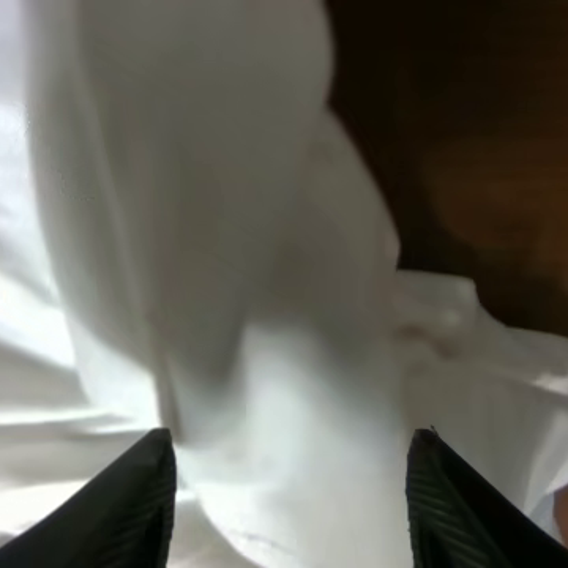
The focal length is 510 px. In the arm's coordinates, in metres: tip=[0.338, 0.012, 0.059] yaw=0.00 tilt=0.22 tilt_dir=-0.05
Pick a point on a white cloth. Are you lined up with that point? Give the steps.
White cloth: at (213, 314)
Going straight down, the gripper lands at: (265, 380)
Offset right in the picture ≈ -0.011 m
Offset up in the picture ≈ 0.014 m
Picture right, in the arm's axes = (cos(yaw), sin(yaw)) = (cos(0.00), sin(0.00)) = (1.000, 0.000)
Picture up, in the arm's axes = (-sin(yaw), cos(yaw)) = (0.000, 1.000)
Move = offset right × picture right + offset up × picture up = -0.011 × (1.000, 0.000) + 0.014 × (0.000, 1.000) = (-0.011, 0.014) m
Target = tip + move = (0.338, 0.012) + (-0.011, 0.014) = (0.327, 0.026) m
Length of the move = √((-0.011)² + 0.014²) = 0.018 m
Lined up (within 0.02 m)? 0.018 < 0.02, so yes
